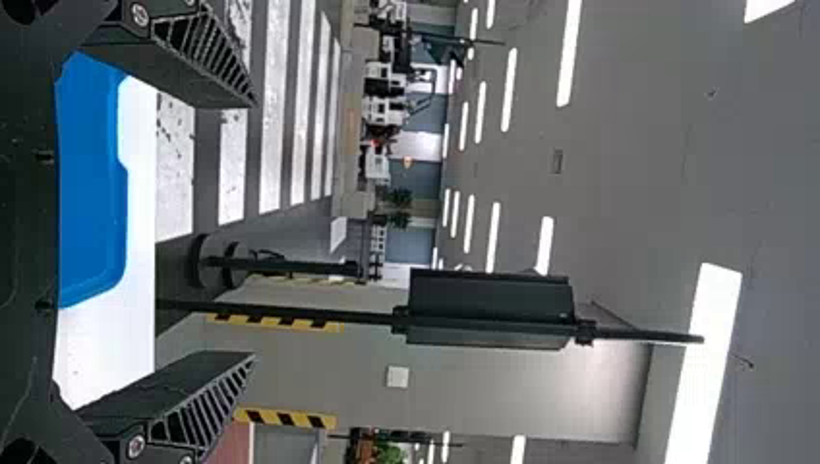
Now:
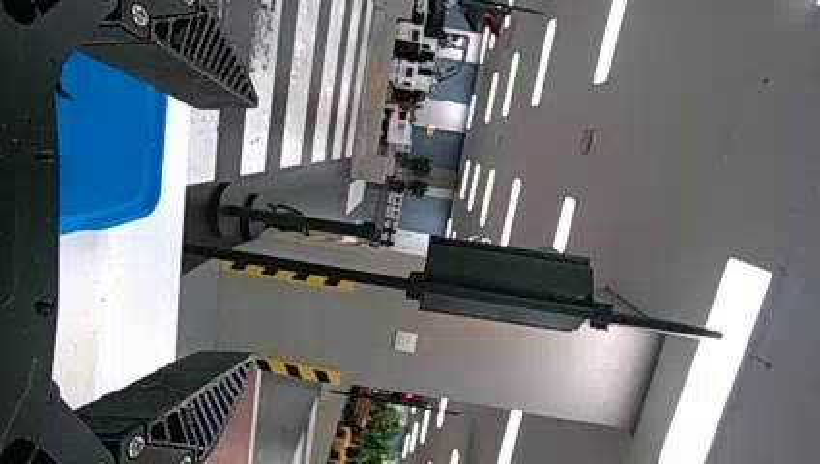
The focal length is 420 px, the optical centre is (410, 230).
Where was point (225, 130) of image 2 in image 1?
[200, 183]
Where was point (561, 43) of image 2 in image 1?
[523, 71]
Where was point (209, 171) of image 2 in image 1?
[186, 224]
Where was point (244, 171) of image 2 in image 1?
[223, 220]
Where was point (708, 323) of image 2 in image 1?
[691, 329]
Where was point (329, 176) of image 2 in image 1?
[310, 217]
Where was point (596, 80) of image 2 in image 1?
[559, 103]
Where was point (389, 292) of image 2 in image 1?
[375, 329]
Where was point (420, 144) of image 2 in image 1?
[399, 176]
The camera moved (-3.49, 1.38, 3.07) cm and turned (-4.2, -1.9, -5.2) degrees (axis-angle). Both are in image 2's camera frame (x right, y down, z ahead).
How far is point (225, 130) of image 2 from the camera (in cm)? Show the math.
Match in image 1: (200, 183)
Lens distortion: small
With the camera's turn undone = (200, 183) rotated by (4.2, 1.9, 5.2) degrees = (221, 134)
Shift in x = 221 - 225 = -4 px, too small to triangulate
Depth ≈ 224.9 cm
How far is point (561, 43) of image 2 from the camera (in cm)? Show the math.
Match in image 1: (523, 71)
Lens distortion: small
With the camera's turn undone = (523, 71) rotated by (4.2, 1.9, 5.2) degrees = (558, 45)
Shift in x = 558 - 561 = -3 px, too small to triangulate
Depth ≈ 569.0 cm
